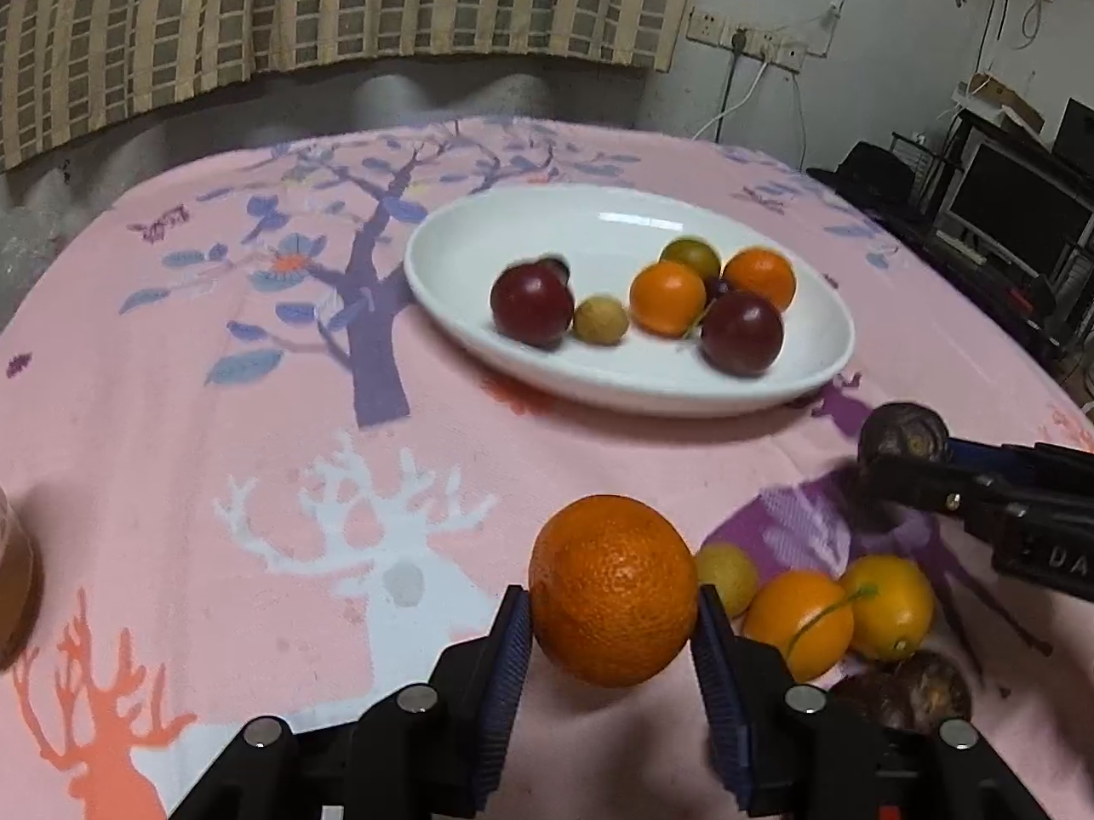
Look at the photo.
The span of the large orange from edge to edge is 1.5 inches.
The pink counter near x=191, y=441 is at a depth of 6.7 inches.
